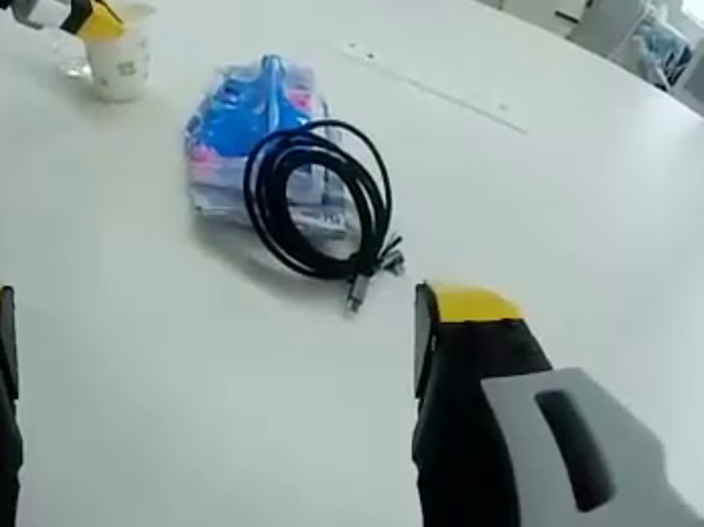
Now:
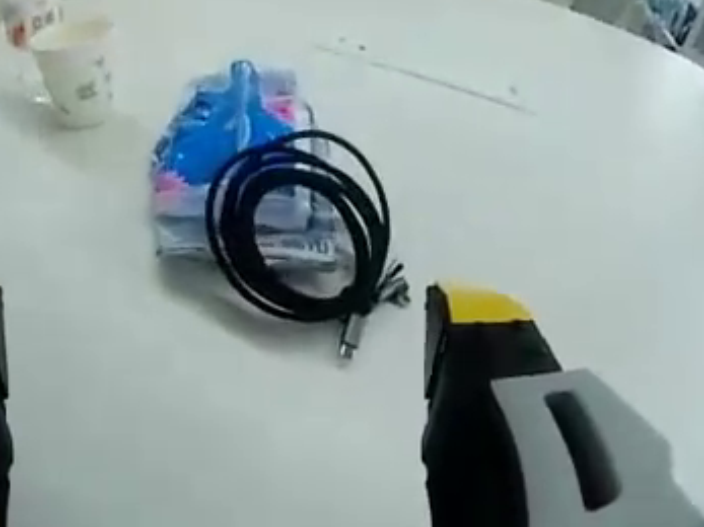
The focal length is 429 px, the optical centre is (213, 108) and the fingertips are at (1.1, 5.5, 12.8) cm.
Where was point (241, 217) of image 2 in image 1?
[275, 187]
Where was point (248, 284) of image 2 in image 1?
[277, 243]
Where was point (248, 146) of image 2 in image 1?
[279, 129]
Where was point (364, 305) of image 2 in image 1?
[367, 269]
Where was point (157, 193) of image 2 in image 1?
[192, 164]
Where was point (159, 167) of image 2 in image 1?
[192, 141]
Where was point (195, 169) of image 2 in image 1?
[226, 145]
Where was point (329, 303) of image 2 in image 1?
[340, 264]
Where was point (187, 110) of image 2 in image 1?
[217, 94]
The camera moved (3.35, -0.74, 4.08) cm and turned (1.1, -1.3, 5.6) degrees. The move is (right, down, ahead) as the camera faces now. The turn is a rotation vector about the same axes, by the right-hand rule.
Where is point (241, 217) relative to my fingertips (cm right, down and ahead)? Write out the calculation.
In image 1: (275, 187)
Lens distortion: small
Without the rotation = (275, 187) rotated by (-1.1, 1.3, -5.6) degrees = (293, 189)
Parallax in x = 293 - 241 = 52 px
Pixels from centre = 293 - 213 = 80 px
Depth = (focal length × move right - pixels from centre × move ahead) / parallax = (429 × 3.35 - 80 × 4.08) / 52 = (1437.15 - 326.4) / 52 = 1110.75 / 52 = 21.4 cm
Right of the camera ≈ 1.4 cm
Down from the camera ≈ 5.6 cm
Offset = (right, down, depth) - fingertips = (1.4, 5.6, 21.4) - (1.1, 5.5, 12.8) = (0.3, 0.1, 8.6) cm
Would the fingertips close on that exact spot? no
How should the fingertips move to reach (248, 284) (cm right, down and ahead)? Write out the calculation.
In image 1: (277, 243)
Lens distortion: small
Without the rotation = (277, 243) rotated by (-1.1, 1.3, -5.6) degrees = (301, 245)
Parallax in x = 301 - 248 = 53 px
Pixels from centre = 301 - 213 = 88 px
Depth = (focal length × move right - pixels from centre × move ahead) / parallax = (429 × 3.35 - 88 × 4.08) / 53 = (1437.15 - 359.04) / 53 = 1078.11 / 53 = 20.3 cm
Right of the camera ≈ 1.8 cm
Down from the camera ≈ 9.0 cm
Offset = (right, down, depth) - fingertips = (1.8, 9.0, 20.3) - (1.1, 5.5, 12.8) = (0.7, 3.5, 7.5) cm
Would the fingertips close on that exact spot? no
